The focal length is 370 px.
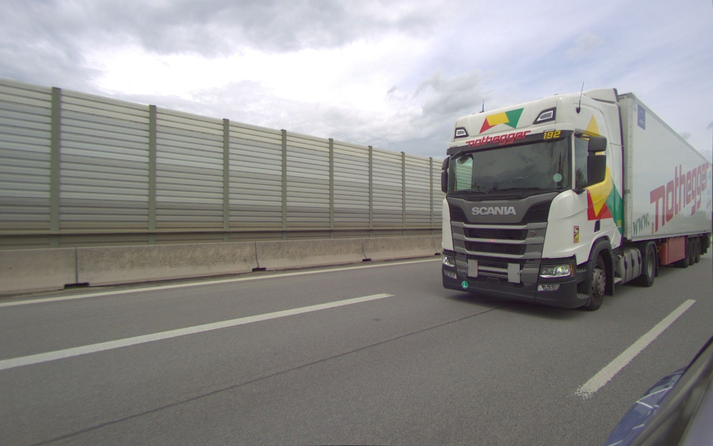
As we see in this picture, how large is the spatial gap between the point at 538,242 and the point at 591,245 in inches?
32.4

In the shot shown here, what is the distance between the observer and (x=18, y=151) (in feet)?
26.6

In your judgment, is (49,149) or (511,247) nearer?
(511,247)

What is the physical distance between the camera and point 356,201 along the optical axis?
47.4ft

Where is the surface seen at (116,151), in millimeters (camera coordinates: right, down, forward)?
(-5944, -1631, 9311)

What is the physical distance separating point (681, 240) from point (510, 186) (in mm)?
8607

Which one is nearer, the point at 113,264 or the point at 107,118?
the point at 113,264

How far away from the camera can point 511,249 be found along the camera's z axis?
6.44 meters

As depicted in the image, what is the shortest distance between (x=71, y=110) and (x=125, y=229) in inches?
116

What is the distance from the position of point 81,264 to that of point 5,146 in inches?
120

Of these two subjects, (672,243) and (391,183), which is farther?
(391,183)

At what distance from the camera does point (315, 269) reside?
425 inches

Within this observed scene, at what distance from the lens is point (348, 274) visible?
32.8 feet

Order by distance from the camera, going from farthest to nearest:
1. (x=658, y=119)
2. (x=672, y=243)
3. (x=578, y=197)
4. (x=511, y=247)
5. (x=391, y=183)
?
1. (x=391, y=183)
2. (x=672, y=243)
3. (x=658, y=119)
4. (x=511, y=247)
5. (x=578, y=197)

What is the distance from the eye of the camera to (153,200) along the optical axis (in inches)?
386

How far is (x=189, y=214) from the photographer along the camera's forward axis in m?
10.4

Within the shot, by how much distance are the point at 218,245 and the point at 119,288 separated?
2.43 metres

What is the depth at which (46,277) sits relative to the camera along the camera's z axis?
23.8 feet

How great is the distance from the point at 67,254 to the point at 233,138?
5.33 meters

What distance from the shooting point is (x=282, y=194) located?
40.5 feet

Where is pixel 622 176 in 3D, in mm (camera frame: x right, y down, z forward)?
(5130, -771, 6984)

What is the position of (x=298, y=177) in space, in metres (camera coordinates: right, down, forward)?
(-1.86, -1.39, 12.79)

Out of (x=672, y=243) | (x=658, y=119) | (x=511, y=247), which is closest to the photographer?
(x=511, y=247)
